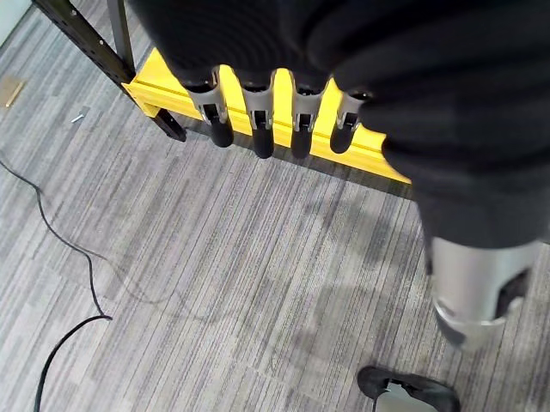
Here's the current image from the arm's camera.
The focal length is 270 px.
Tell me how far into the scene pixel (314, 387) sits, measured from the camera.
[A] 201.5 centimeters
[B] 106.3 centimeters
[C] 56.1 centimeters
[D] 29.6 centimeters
[C]
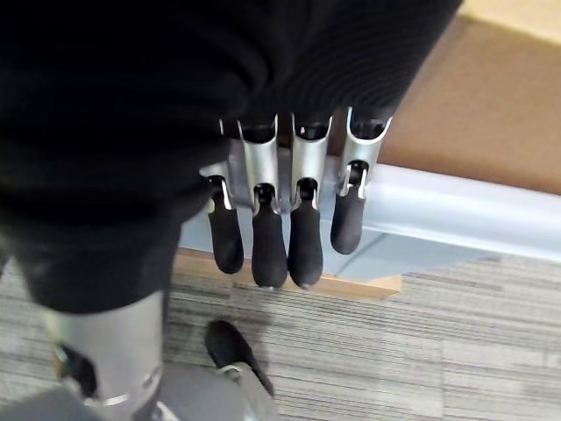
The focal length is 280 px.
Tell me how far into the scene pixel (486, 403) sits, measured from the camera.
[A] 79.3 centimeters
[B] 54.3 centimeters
[B]
